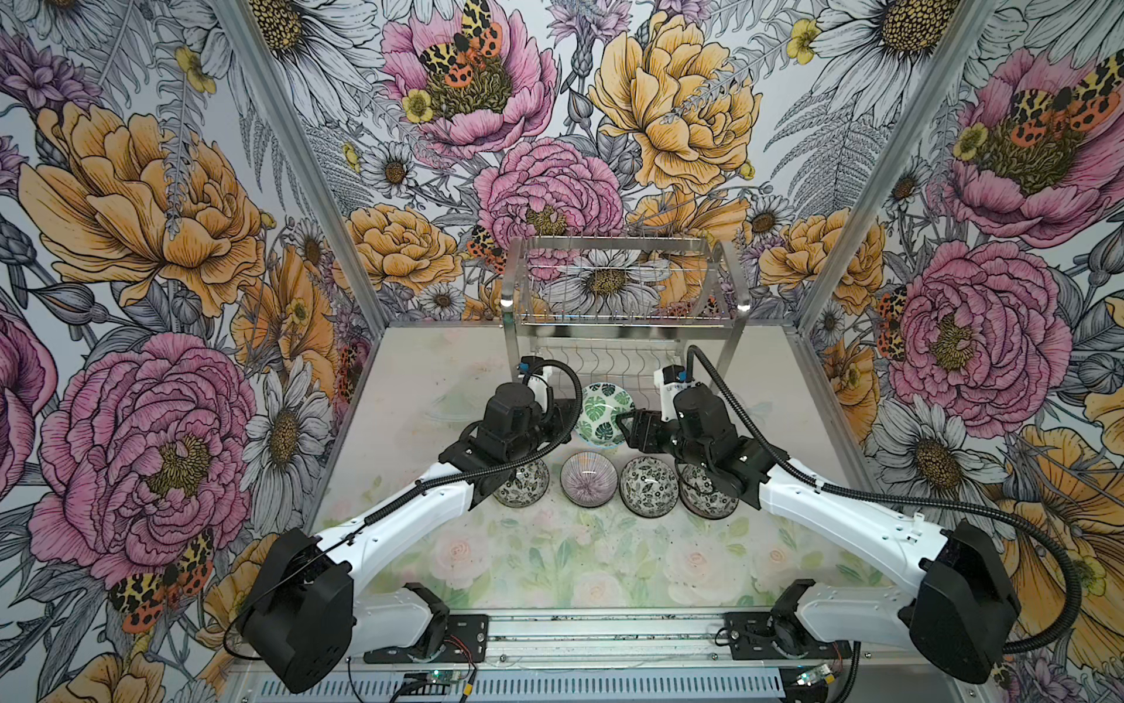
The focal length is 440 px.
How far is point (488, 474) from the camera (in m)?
0.591
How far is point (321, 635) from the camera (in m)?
0.405
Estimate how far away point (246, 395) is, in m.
0.759
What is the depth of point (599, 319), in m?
1.271
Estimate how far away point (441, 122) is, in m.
0.864
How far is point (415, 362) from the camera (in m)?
1.147
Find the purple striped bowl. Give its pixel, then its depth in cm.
(588, 479), 91.3 cm
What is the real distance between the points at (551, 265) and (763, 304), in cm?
60.2
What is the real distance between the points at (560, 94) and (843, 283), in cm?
81.1
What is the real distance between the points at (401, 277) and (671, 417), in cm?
79.3
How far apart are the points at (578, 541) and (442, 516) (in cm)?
39.0
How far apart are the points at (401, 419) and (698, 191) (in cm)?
84.3
